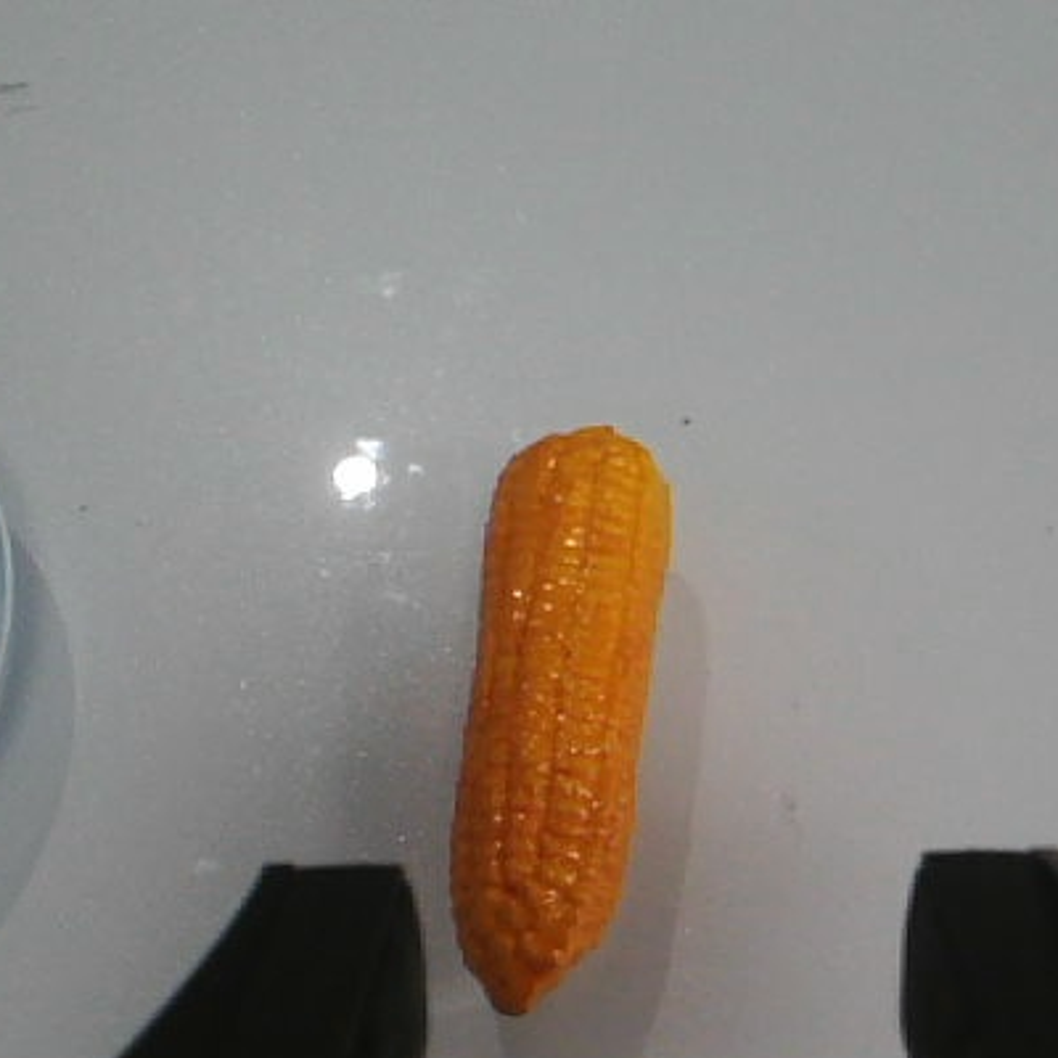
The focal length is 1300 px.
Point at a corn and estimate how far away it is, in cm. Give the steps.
Location: (580, 514)
Opposite edges: (517, 1015), (592, 430)
Span in the image = √((592 − 517)² + (1015 − 430)²) = 590 px
Real span ≈ 13.4 cm
Distance = focal length × real span / span in the image = 1300 × 13.4 / 590 = 29.5 cm
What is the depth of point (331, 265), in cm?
38.3
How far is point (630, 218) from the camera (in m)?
0.391
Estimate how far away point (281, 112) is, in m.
0.408
